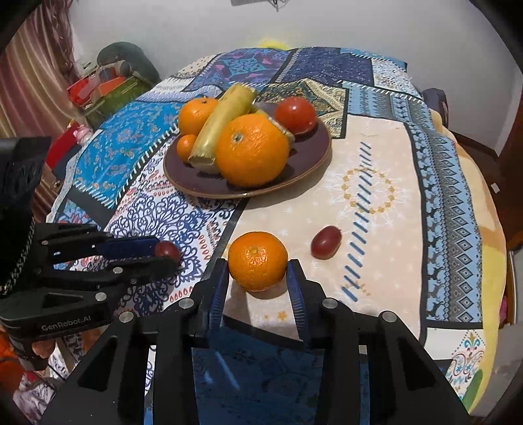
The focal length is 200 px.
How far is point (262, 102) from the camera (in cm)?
26.7
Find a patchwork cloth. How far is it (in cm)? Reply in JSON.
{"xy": [409, 201], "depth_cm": 15.2}
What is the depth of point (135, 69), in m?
0.994
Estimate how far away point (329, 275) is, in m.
0.136
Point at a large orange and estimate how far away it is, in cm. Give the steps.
Location: (257, 259)
Edge pixels: (257, 231), (257, 291)
Apparent size = 291 - 231 = 60 px
Real size ≈ 3.4 cm
Distance from the camera = focal length * real size / apparent size = 200 * 3.4 / 60 = 11.3 cm
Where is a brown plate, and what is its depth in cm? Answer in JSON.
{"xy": [311, 148], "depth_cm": 19.7}
